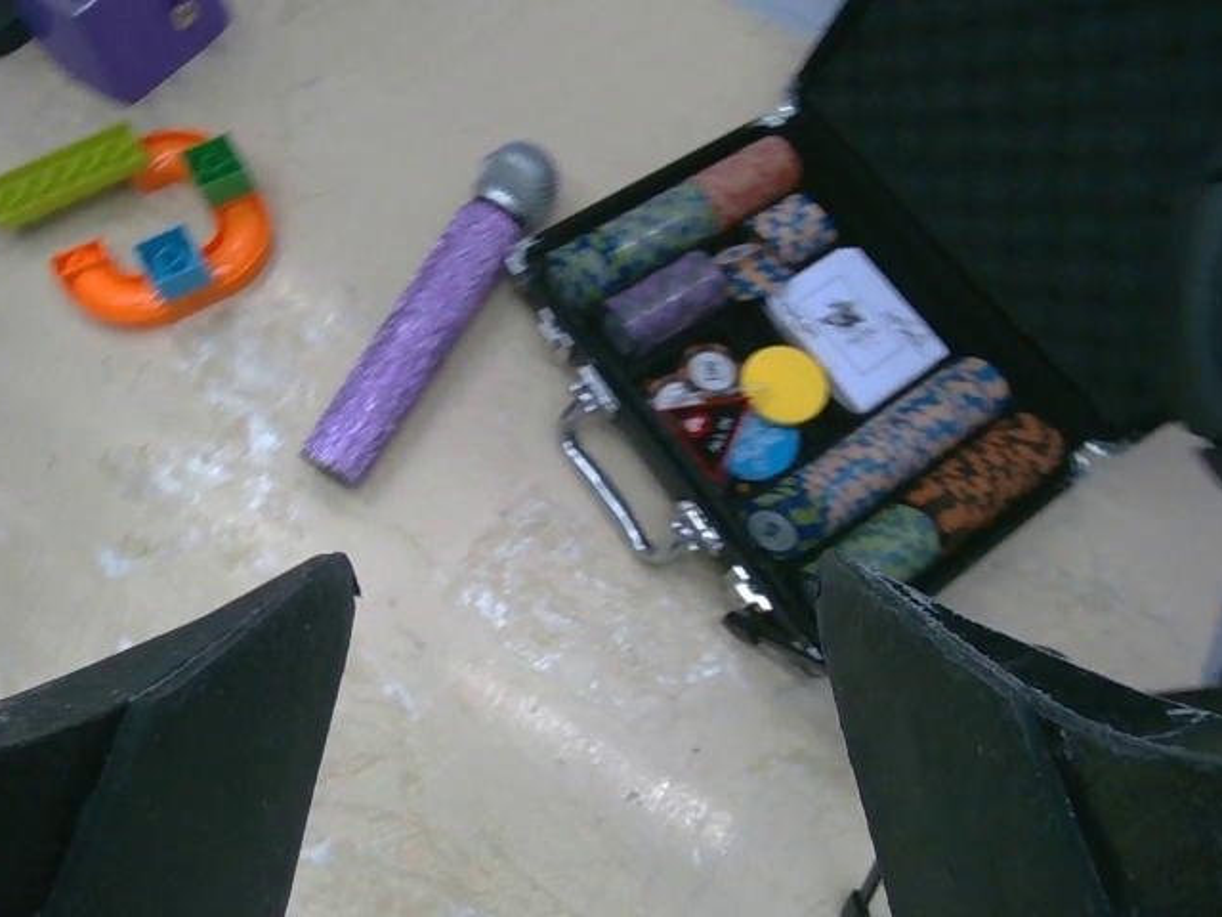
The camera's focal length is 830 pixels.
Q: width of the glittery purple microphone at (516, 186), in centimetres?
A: 3.9 cm.
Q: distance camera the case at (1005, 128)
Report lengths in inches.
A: 17.9 in.
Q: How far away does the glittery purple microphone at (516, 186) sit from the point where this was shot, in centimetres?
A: 49.8 cm.
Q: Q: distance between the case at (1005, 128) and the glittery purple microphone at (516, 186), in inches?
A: 11.0 in.
